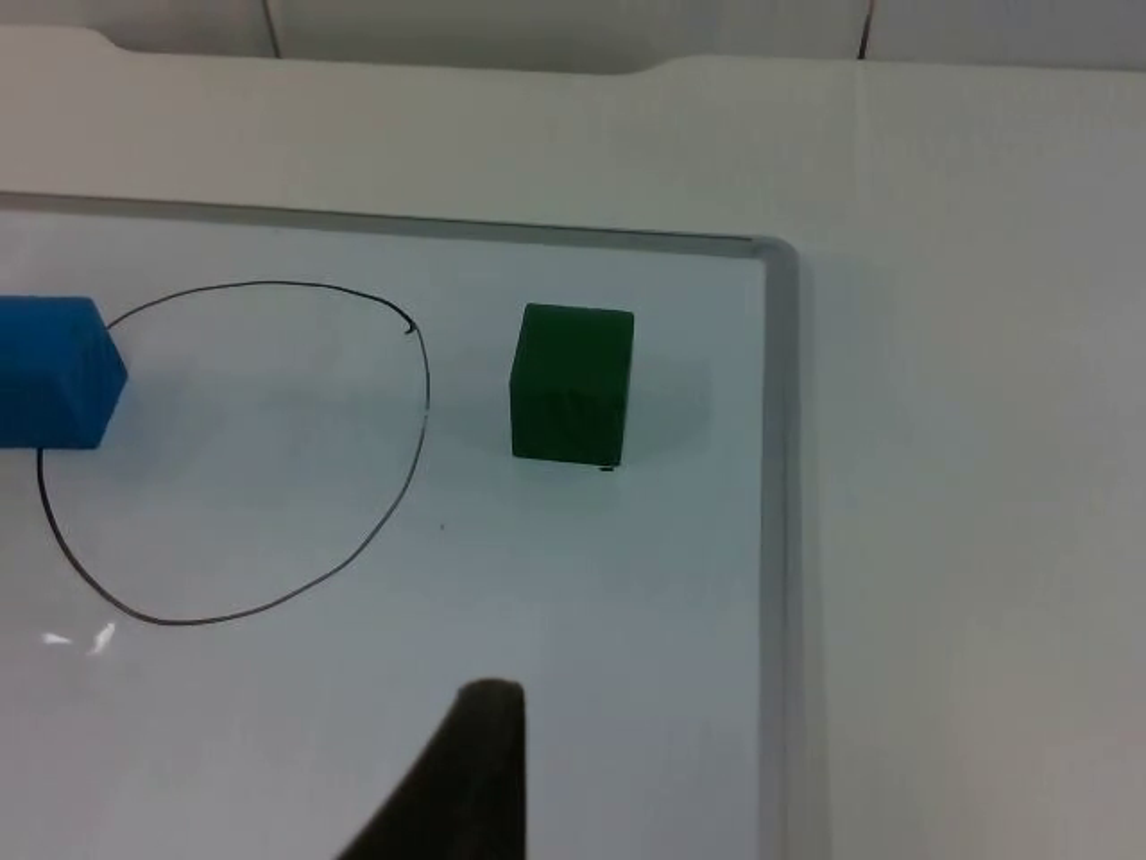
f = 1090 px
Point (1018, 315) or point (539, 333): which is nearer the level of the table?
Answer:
point (1018, 315)
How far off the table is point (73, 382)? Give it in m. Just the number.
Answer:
0.041
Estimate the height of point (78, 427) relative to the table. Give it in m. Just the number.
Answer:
0.019
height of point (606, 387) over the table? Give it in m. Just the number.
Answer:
0.053
